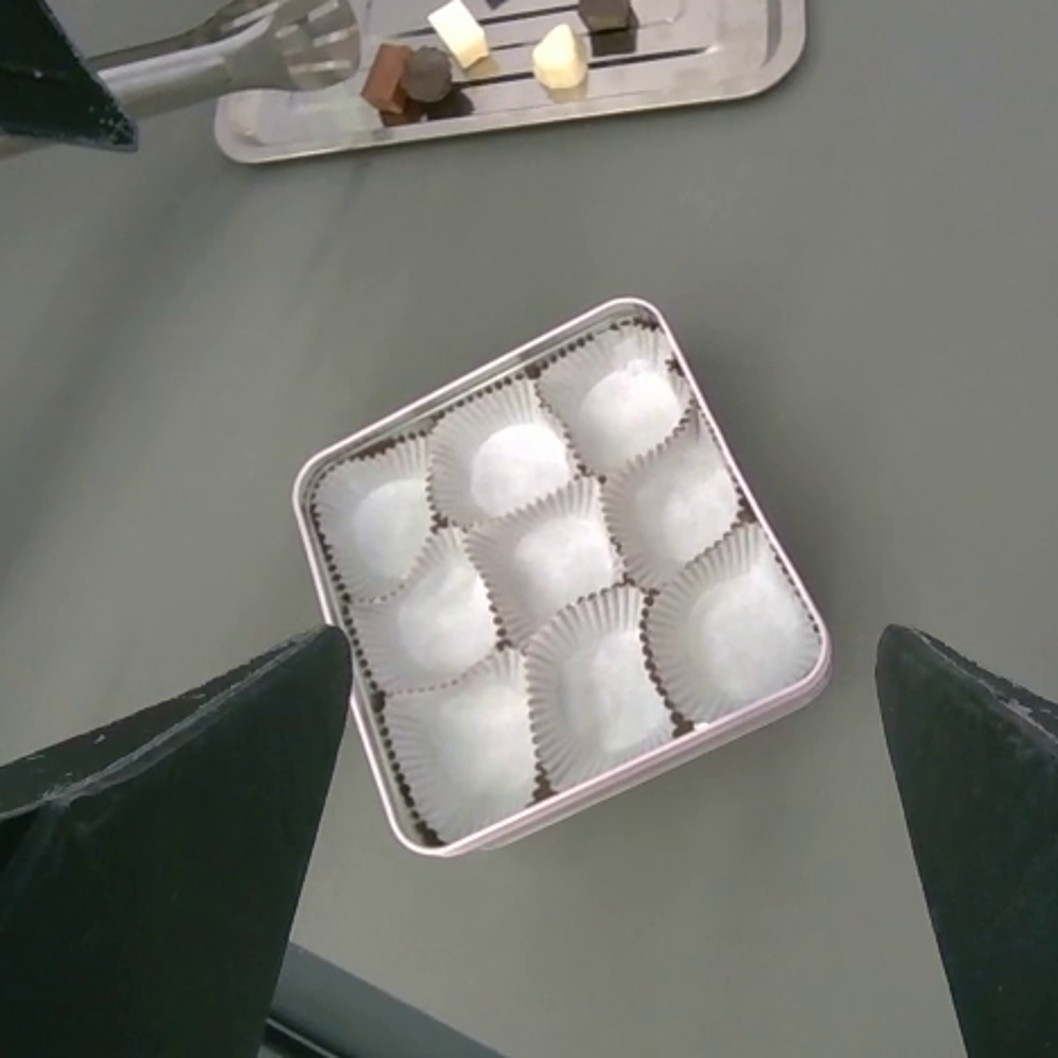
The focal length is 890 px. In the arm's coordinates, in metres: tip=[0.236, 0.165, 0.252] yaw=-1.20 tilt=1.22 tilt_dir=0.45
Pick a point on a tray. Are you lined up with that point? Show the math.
Tray: at (720, 35)
Spot straight below the gripper: (742, 760)
Gap right in the image ≈ 0.005 m (measured parallel to the ground, though from here the point appears left of the landing spot)
Gap up in the image ≈ 0.380 m
Image right, in the arm's axes = (cos(yaw), sin(yaw)) = (cos(-1.20), sin(-1.20)) = (0.362, -0.932)
Image up, in the arm's axes = (-sin(yaw), cos(yaw)) = (0.932, 0.362)
Move = gap right × image right + gap up × image up = 0.005 × (0.362, -0.932) + 0.380 × (0.932, 0.362) = (0.356, 0.133) m
New position = tip + move = (0.236, 0.165) + (0.356, 0.133) = (0.592, 0.298) m
Length of the move = √(0.356² + 0.133²) = 0.380 m
Lined up (within 0.02 m)? 0.380 ≥ 0.02, so no
